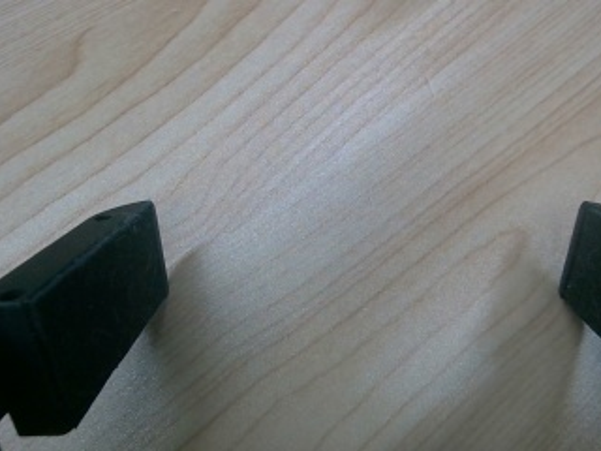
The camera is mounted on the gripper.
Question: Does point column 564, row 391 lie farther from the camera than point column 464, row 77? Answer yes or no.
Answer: no

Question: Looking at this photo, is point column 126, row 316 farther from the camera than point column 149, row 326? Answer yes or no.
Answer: no

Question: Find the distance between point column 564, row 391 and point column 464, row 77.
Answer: 3.4 inches

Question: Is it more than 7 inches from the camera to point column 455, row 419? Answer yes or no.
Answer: no

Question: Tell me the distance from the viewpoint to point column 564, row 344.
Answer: 3.5 inches

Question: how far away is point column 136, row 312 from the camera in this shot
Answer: 3.1 inches

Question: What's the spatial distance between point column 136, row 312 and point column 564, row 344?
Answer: 3.6 inches

